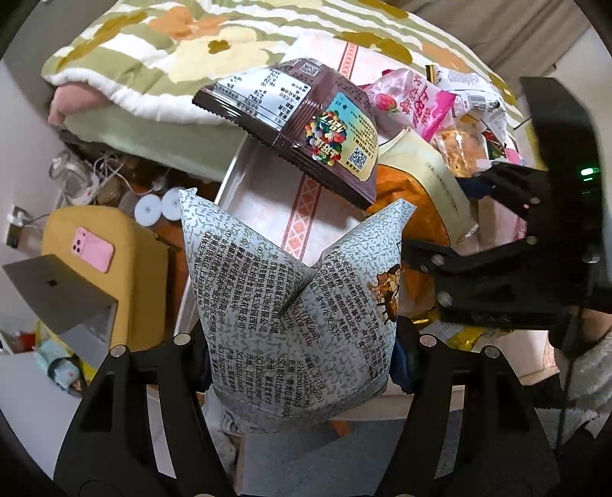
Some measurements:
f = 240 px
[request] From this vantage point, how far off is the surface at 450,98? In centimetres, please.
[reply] 19.7 cm
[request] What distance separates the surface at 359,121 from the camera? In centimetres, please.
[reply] 13.2 cm
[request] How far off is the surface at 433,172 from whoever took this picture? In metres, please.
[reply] 0.129 m
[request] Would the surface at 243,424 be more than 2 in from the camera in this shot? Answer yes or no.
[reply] yes
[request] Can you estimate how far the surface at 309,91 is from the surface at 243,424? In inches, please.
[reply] 6.7 in
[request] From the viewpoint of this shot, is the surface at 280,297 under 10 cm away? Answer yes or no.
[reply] yes
